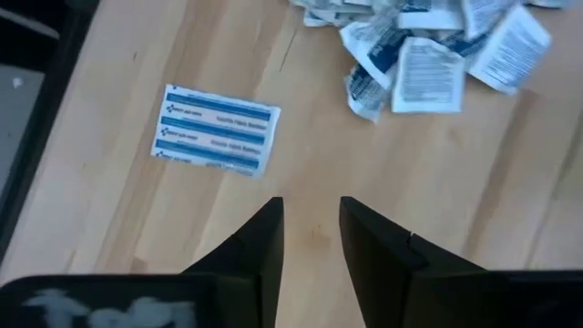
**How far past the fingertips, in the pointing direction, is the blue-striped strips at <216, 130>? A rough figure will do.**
0.12 metres.

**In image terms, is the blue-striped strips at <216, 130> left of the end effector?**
Yes.

